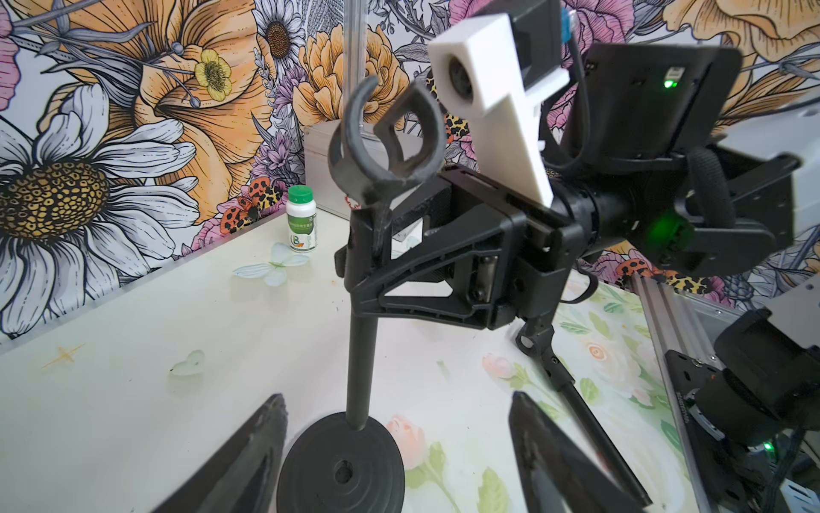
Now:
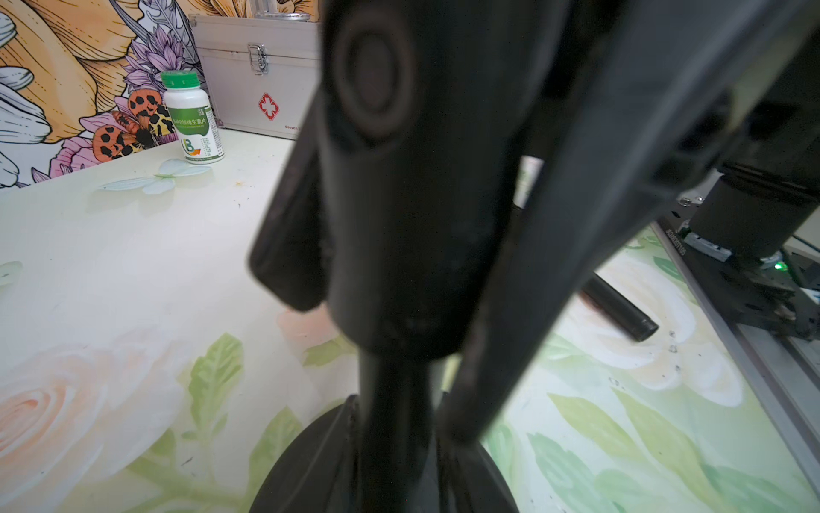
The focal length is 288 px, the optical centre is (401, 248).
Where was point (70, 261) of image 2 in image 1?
[232, 354]
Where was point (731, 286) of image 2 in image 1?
[719, 469]
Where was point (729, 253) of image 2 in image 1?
[723, 435]
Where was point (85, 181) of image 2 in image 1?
[222, 263]
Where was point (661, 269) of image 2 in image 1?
[665, 435]
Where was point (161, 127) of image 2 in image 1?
[265, 203]
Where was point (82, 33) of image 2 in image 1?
[232, 145]
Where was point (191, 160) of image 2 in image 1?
[295, 249]
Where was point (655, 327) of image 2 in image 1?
[650, 503]
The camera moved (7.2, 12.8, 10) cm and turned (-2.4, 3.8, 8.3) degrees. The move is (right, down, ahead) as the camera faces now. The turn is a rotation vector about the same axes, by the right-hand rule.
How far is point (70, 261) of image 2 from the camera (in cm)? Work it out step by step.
In image 1: (232, 354)
Lens distortion: small
Without the rotation = (232, 354) rotated by (2.4, -3.8, -8.3) degrees = (225, 370)
Shift in x = 225 - 70 = 155 px
Pixels from centre = 225 - 401 = -176 px
Depth = (focal length · move right - pixels from centre · move ahead) / shift = (288 · 7.2 - (-176) · 10) / 155 = (2073.6 - (-1760)) / 155 = 3833.6 / 155 = 24.7 cm
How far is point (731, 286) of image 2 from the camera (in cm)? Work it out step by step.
In image 1: (719, 469)
Lens distortion: small, but non-square pixels can throw off triangulation
Depth ≈ 23.9 cm
